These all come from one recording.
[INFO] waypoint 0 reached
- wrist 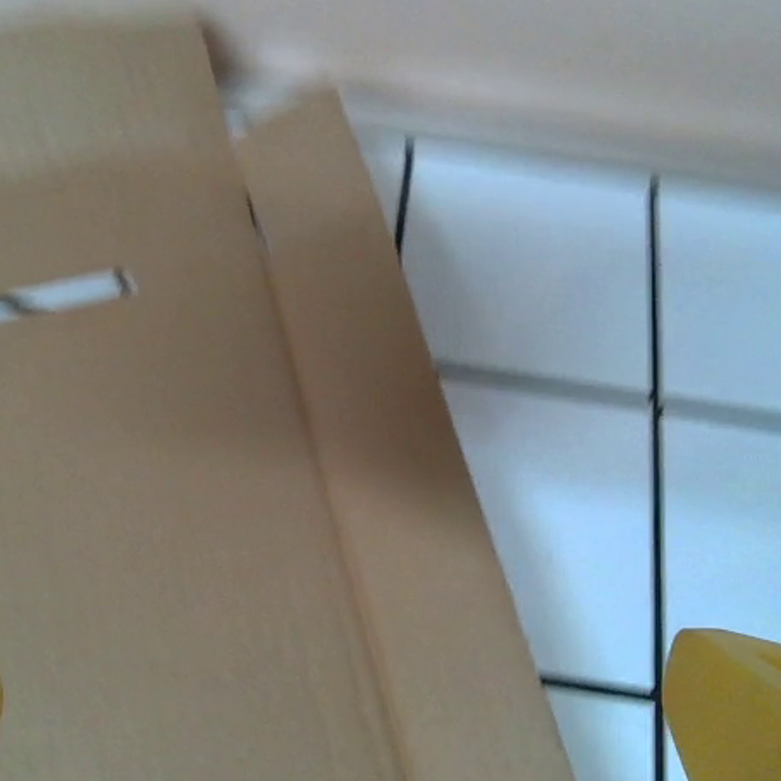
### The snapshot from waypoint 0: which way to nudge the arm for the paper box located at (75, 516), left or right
Left!

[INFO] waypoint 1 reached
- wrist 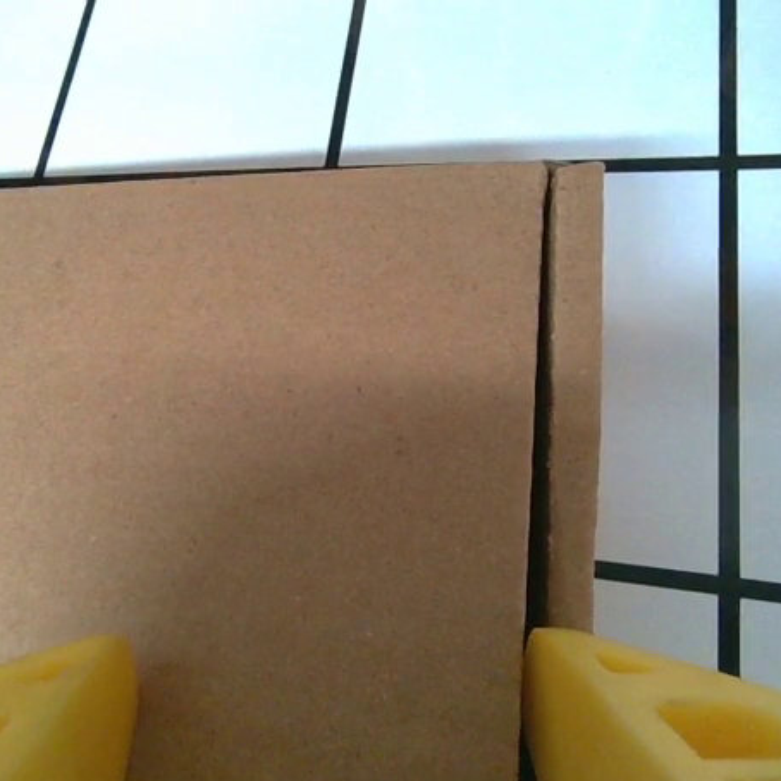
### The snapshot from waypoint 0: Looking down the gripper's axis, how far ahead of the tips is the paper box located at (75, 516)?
12 cm.

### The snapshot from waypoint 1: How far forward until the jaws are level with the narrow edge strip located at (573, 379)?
Close to 3 cm.

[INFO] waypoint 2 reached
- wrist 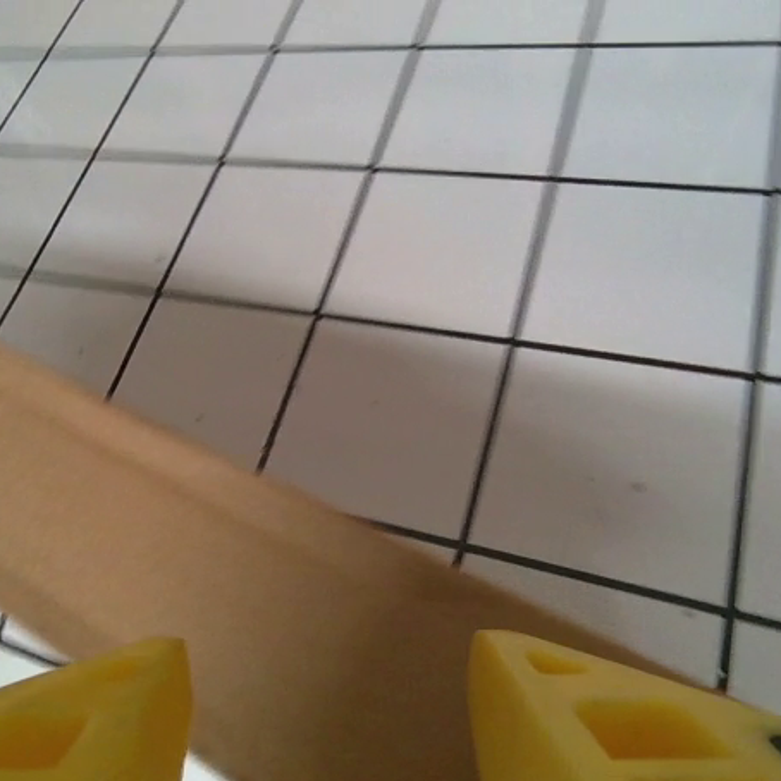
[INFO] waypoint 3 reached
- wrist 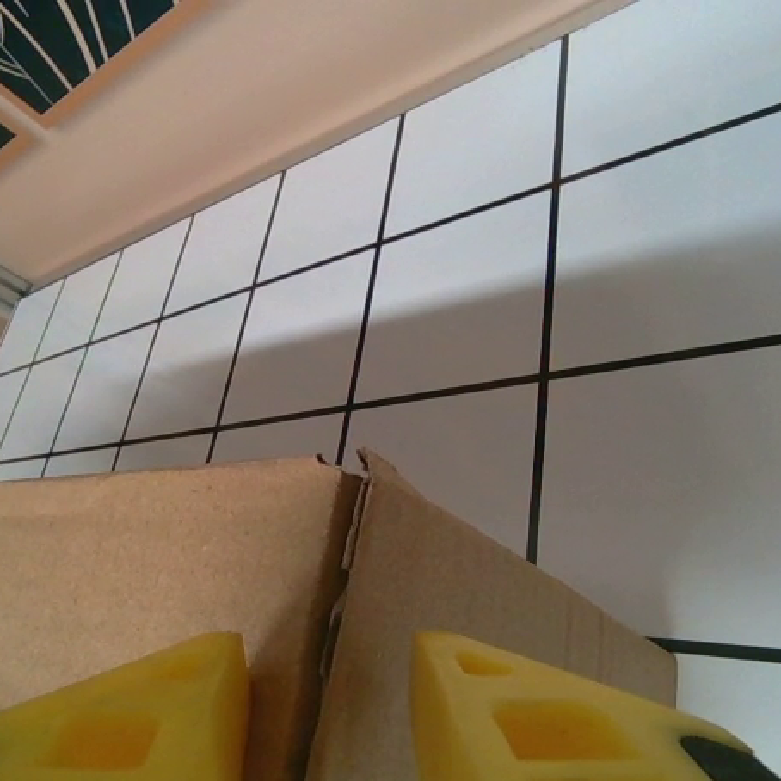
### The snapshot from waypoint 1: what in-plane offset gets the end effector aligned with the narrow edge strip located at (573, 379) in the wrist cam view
Just 4 cm to the right and 3 cm up.

